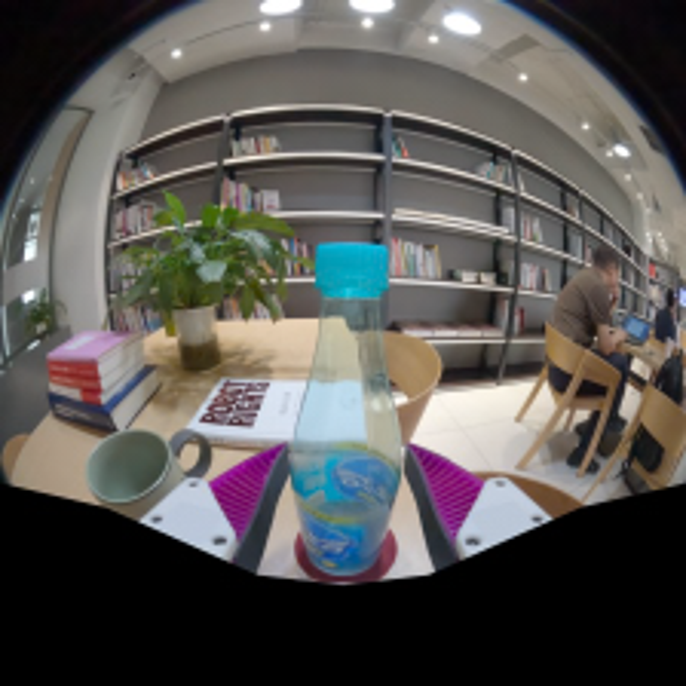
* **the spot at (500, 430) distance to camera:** 5 ft
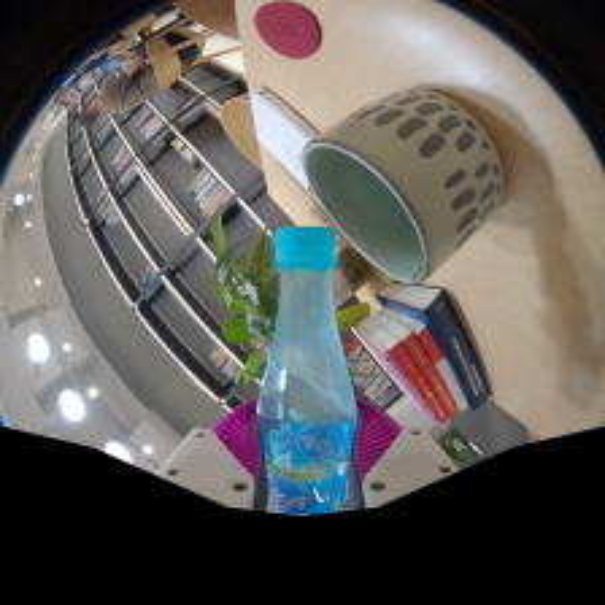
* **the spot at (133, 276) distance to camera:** 6 ft
